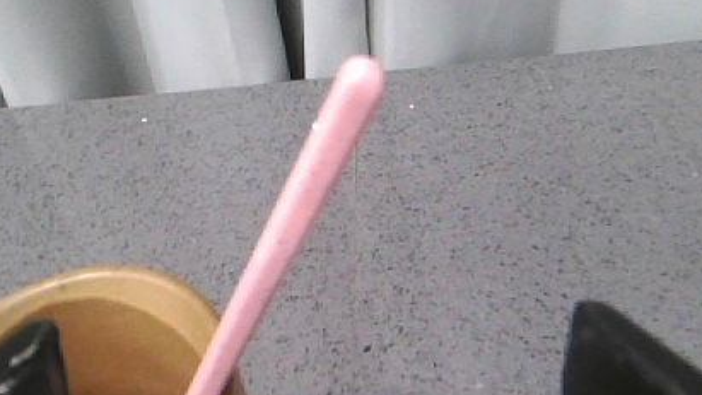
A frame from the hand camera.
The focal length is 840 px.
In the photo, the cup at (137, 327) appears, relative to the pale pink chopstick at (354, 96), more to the left.
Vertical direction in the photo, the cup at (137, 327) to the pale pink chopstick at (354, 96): up.
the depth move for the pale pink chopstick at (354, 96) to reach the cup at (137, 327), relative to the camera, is farther
